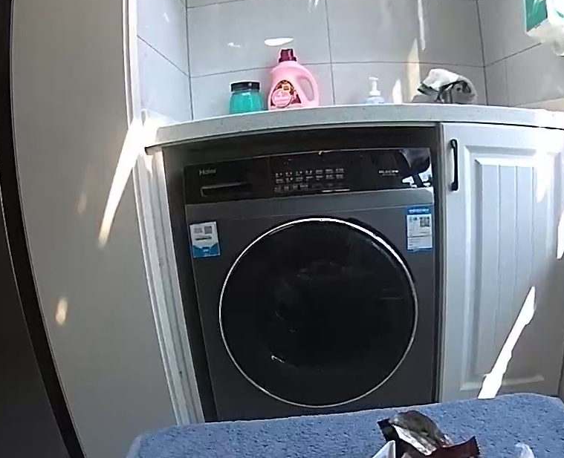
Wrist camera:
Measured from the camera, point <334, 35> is 1.64 metres away.
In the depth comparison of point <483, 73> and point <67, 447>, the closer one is point <67, 447>.
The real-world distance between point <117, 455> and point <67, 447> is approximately 0.20 metres.
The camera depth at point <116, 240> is 1.02 metres.
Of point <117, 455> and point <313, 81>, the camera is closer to point <117, 455>.
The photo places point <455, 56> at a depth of 1.64 metres.
